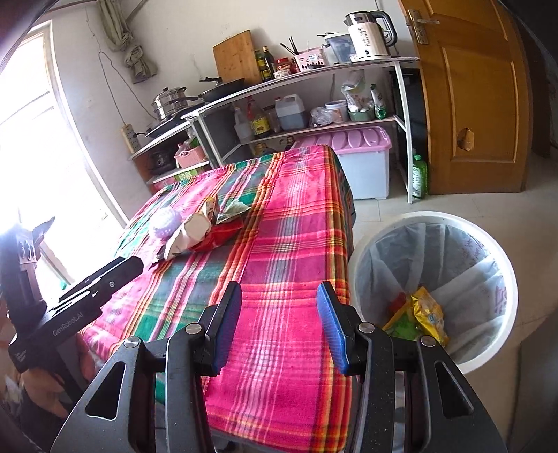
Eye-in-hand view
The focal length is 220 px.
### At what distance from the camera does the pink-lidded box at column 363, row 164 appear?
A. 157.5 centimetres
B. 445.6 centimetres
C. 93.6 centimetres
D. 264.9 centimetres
C. 93.6 centimetres

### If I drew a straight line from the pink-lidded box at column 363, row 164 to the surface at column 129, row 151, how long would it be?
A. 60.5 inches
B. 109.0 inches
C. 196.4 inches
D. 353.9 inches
A. 60.5 inches

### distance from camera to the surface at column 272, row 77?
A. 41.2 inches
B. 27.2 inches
A. 41.2 inches

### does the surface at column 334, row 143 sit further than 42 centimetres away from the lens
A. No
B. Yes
B. Yes

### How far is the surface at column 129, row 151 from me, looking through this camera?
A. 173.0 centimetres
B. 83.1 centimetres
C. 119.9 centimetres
C. 119.9 centimetres

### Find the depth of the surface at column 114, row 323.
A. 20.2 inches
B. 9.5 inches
B. 9.5 inches

